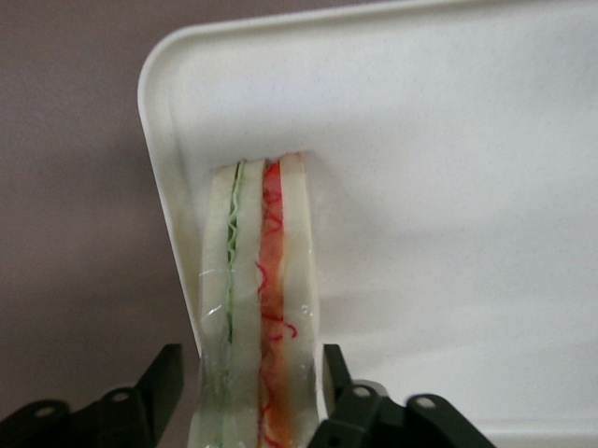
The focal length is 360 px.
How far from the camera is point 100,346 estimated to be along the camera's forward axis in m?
0.24

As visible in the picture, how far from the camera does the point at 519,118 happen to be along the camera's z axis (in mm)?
170

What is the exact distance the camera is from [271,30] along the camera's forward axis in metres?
0.16

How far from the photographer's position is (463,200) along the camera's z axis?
0.611ft

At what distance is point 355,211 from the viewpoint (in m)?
0.19

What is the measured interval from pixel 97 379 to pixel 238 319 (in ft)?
0.58

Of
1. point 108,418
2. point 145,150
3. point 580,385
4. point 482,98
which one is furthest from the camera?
point 580,385

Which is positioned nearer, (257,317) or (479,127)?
(257,317)

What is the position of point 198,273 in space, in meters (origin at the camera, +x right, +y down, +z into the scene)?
(-0.061, 0.026, 0.215)

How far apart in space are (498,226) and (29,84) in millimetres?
254

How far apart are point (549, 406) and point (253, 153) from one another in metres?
0.24

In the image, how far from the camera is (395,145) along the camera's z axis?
7.05 inches

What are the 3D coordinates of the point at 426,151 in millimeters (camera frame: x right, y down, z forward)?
(62, -38, 179)

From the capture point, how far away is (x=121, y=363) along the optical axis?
0.25 meters

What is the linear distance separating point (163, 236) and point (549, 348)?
237 millimetres

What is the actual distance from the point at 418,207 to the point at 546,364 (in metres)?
0.13

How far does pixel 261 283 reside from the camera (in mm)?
150

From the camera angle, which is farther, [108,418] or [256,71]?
[256,71]

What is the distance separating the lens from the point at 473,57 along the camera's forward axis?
6.42 inches

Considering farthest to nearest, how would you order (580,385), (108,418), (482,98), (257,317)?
(580,385) > (482,98) > (257,317) > (108,418)

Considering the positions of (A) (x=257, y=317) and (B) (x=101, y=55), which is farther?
(B) (x=101, y=55)

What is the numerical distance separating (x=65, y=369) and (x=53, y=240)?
0.329 ft

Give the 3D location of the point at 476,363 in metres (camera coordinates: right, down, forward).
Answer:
(0.107, 0.083, 0.220)
